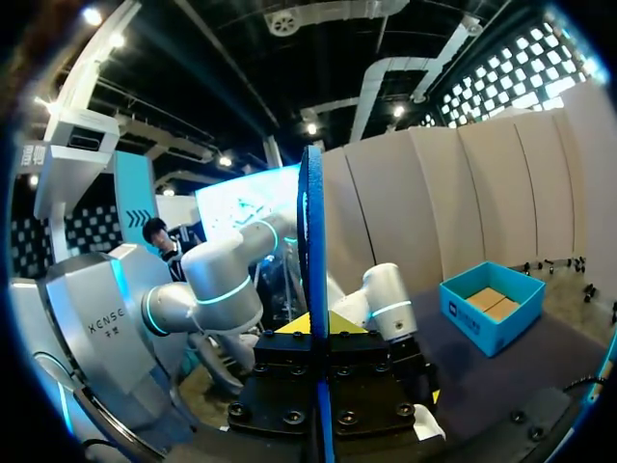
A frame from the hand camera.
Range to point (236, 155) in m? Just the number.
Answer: 4.98
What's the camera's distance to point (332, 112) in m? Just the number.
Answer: 5.00
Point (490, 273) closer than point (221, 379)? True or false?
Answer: true
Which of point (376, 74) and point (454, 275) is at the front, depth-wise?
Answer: point (454, 275)
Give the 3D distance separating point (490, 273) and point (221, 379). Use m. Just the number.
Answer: 1.99
